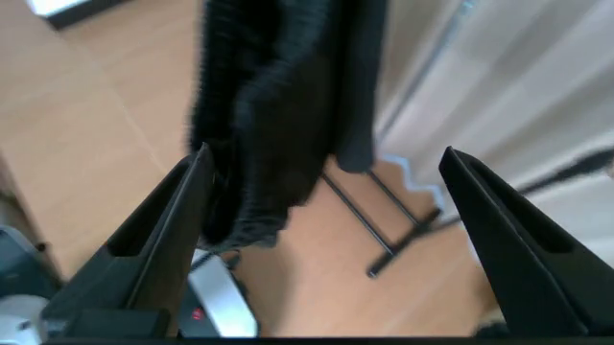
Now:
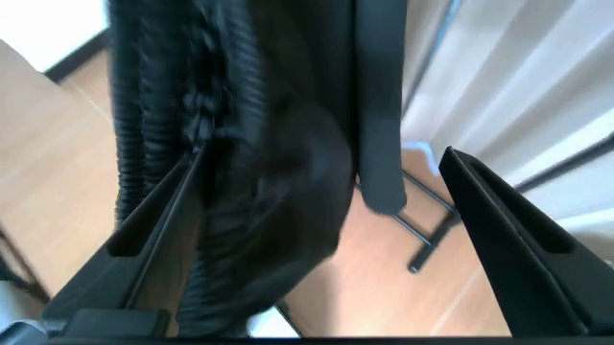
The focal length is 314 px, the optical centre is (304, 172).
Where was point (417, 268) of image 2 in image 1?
[376, 274]
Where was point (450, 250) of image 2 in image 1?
[410, 261]
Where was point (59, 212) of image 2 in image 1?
[35, 158]
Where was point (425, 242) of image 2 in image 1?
[387, 251]
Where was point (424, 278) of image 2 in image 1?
[380, 283]
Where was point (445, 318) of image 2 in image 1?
[394, 323]
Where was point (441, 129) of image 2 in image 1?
[424, 146]
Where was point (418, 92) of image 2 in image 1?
[407, 107]
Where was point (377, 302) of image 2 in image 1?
[333, 298]
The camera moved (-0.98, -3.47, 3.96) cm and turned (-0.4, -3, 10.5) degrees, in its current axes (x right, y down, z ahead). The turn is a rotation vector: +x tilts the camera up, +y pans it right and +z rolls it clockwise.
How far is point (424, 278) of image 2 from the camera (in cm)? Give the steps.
Match in image 1: (380, 283)
Lens distortion: small
Without the rotation = (380, 283) rotated by (0.4, 3, -10.5) degrees = (417, 265)
Parallax in y = 265 - 278 = -13 px
Pixels from centre = 265 - 172 = 93 px
Depth = (focal length * move down - pixels from centre * move ahead) / parallax = (314 * (-3.47) - 93 * 3.96) / (-13) = (-1089.58 - 368.28) / (-13) = -1457.86 / (-13) = 112.1 cm
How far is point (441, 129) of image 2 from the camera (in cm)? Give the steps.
Match in image 1: (424, 146)
Lens distortion: small
Without the rotation = (424, 146) rotated by (0.4, 3, -10.5) degrees = (436, 120)
Parallax in y = 120 - 129 = -9 px, too small to triangulate
Depth ≈ 114.3 cm
